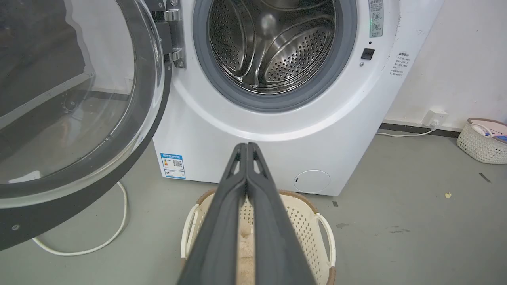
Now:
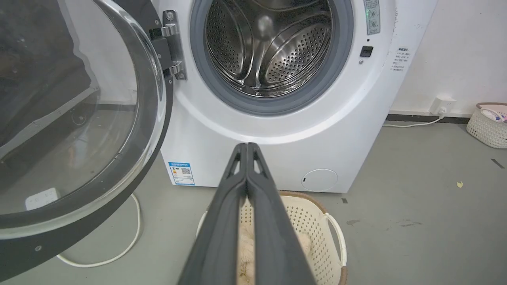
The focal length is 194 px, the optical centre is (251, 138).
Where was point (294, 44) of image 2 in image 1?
[295, 46]
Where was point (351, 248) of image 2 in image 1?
[340, 251]
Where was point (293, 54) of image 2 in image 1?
[293, 55]
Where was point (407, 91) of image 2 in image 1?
[402, 101]
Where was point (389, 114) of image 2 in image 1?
[382, 123]
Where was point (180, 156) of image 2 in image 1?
[173, 148]
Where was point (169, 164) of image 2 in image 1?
[161, 155]
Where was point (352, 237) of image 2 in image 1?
[341, 240]
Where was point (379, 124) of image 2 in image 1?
[374, 131]
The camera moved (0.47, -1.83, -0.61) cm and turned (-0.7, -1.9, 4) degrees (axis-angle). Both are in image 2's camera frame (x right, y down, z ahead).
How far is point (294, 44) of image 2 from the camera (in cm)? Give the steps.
Same point in image 1: (295, 46)
Lens distortion: small
With the camera's turn undone = (295, 46) rotated by (0.7, 1.9, -4) degrees = (295, 39)
Shift in y = 39 - 44 = -5 px, too small to triangulate
Depth by eye ≈ 71.7 cm
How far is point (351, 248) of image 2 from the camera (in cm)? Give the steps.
Same point in image 1: (340, 251)
Lens distortion: small
With the camera's turn undone = (340, 251) rotated by (0.7, 1.9, -4) degrees = (355, 243)
Shift in y = 243 - 248 = -5 px, too small to triangulate
Depth by eye ≈ 54.6 cm
